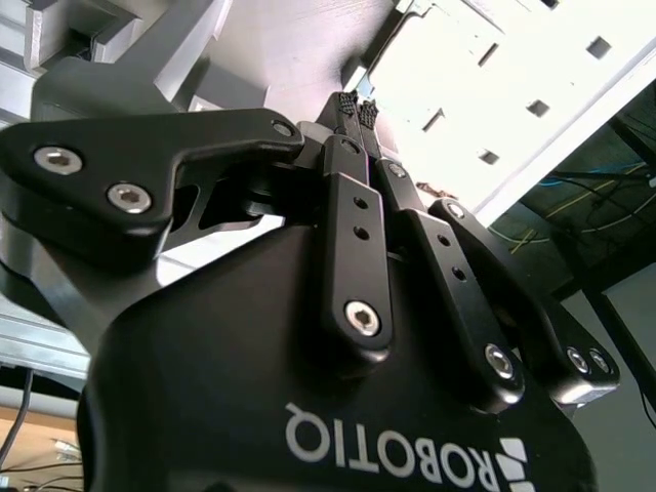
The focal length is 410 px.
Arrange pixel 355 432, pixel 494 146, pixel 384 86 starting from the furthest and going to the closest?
pixel 494 146
pixel 384 86
pixel 355 432

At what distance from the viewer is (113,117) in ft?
0.278

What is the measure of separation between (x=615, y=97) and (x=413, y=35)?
0.126 m

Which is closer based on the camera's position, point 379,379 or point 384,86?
point 379,379

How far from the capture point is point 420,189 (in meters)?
0.282

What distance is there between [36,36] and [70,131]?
13.9 centimetres

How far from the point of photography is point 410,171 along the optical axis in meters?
0.271

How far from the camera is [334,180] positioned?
10.4cm

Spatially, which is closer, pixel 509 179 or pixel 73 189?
pixel 73 189

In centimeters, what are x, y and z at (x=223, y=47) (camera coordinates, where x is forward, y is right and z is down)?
(21.2, -5.3, -10.4)

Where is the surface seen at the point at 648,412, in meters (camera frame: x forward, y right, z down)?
(1.132, 0.910, 0.474)

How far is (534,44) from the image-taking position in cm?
21.3

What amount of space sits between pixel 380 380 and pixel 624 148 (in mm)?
1426

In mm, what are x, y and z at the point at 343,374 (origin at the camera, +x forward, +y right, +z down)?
(69, 3, 22)

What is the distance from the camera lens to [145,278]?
7.7 cm

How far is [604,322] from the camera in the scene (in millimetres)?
1282

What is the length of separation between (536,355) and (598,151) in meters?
1.341

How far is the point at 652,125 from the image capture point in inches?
42.78

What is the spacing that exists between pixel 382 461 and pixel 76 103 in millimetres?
92

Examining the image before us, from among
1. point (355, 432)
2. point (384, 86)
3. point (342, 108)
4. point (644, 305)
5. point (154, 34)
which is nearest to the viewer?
point (355, 432)

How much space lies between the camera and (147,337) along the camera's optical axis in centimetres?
6.0

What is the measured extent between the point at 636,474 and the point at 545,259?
704mm
